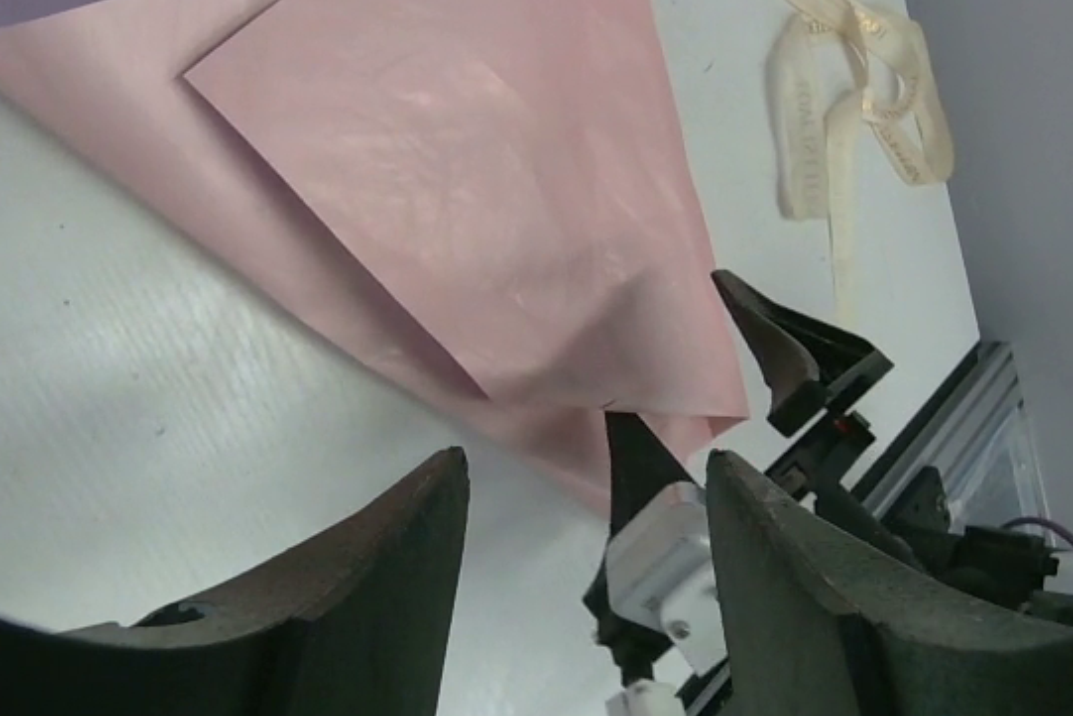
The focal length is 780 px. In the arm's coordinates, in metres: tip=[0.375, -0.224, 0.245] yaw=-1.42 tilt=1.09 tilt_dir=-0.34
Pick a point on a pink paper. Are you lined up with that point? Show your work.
Pink paper: pixel (98, 68)
Going straight down, the gripper lands at: (221, 427)
Gap right in the image ≈ -0.053 m
Gap up in the image ≈ 0.117 m
Image right, in the arm's axes = (cos(yaw), sin(yaw)) = (cos(-1.42), sin(-1.42)) = (0.150, -0.989)
Image up, in the arm's axes = (-sin(yaw), cos(yaw)) = (0.989, 0.150)
Move = gap right * image right + gap up * image up = -0.053 * (0.150, -0.989) + 0.117 * (0.989, 0.150) = (0.108, 0.070) m
Goal = tip + move = (0.375, -0.224) + (0.108, 0.070) = (0.483, -0.154) m
Length of the move = sqrt(0.108^2 + 0.070^2) = 0.129 m
Lined up (within 0.02 m)? 0.129 >= 0.02, so no
